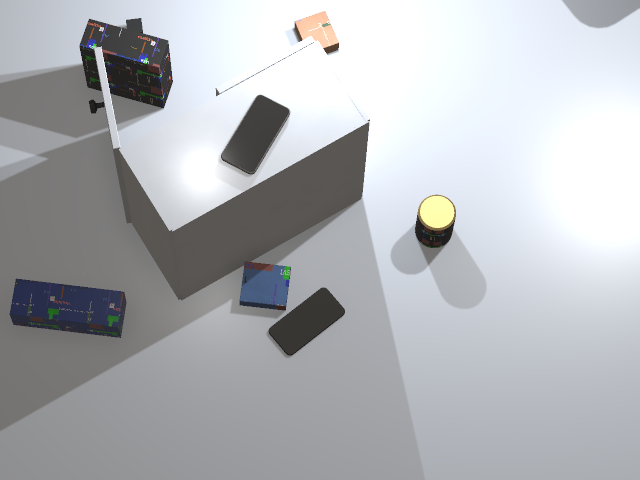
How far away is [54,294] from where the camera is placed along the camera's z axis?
432.4cm

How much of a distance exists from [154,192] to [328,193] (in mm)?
421

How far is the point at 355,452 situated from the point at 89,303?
0.583 m

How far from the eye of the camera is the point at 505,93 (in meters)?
4.555

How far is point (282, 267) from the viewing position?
172.91 inches

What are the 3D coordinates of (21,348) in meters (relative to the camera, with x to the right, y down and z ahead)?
(-0.576, 0.209, 4.358)

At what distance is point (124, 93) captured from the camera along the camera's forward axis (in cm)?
451.6

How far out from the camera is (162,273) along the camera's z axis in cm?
441.2

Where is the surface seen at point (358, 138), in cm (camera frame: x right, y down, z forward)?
(7.1, -18.6, 414.7)

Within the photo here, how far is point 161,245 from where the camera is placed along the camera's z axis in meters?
4.217

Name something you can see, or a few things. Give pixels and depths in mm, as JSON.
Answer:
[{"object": "phone", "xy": [255, 134], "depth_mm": 4079}]

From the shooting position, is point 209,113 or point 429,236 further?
point 429,236

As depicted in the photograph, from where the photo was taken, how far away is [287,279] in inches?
172.59

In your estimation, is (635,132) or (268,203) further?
(635,132)

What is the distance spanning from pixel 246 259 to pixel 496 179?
1.731 feet

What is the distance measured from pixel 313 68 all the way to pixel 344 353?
1.918 feet

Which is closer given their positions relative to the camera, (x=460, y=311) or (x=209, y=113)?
(x=209, y=113)

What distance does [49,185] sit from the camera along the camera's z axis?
14.671 ft
